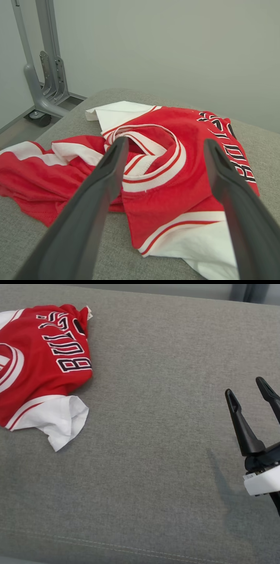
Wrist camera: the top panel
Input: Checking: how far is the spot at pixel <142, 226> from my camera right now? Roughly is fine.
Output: ~7 inches
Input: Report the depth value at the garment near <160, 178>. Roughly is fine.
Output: ~8 inches
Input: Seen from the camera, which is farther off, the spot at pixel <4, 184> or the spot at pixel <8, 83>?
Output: the spot at pixel <8, 83>
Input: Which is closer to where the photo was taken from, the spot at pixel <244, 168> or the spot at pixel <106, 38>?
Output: the spot at pixel <244, 168>
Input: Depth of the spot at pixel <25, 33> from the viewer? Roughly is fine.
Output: ~23 inches
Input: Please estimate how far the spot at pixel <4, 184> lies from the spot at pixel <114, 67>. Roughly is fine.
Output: ~22 inches
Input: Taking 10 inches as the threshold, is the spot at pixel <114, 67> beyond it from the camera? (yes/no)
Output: yes
